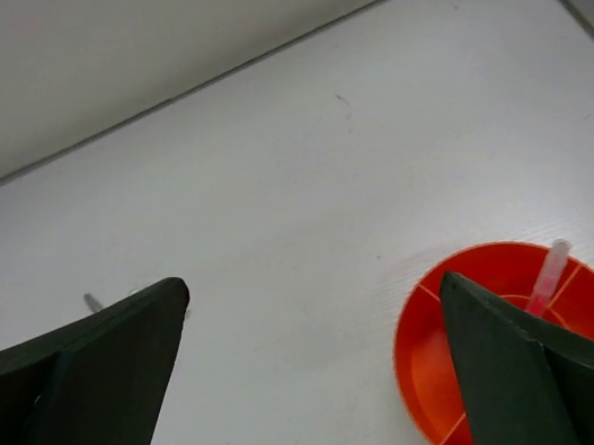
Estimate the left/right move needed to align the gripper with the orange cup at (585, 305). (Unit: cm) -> 17.2 centimetres to the right
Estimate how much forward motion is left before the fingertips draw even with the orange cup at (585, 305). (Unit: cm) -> about 6.2 centimetres
